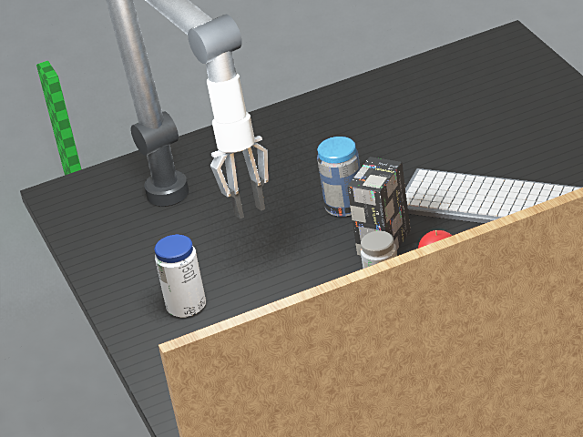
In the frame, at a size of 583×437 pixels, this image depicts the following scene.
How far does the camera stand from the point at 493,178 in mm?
3413

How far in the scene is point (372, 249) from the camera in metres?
3.127

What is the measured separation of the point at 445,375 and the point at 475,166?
795 mm

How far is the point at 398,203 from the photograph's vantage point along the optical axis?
3.273 meters

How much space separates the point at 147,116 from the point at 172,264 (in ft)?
1.255

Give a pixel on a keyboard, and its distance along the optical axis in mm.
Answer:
(475,195), 3379 mm

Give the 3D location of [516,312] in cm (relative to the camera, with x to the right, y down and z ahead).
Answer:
(34.3, 14.4, 276.7)

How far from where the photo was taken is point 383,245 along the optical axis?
3.132 metres

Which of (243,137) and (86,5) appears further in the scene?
(86,5)

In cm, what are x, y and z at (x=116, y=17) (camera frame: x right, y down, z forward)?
(-32.1, -36.7, 331.7)

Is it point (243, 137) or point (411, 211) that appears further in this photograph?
point (411, 211)

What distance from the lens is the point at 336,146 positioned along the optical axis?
3.357 m

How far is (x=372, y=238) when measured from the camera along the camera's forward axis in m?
3.151

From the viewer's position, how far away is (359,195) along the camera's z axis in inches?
126.70

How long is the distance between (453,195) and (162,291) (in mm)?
583

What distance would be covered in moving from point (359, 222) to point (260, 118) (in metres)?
0.548

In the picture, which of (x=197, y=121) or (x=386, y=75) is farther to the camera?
(x=197, y=121)

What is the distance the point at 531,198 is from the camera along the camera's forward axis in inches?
131.80
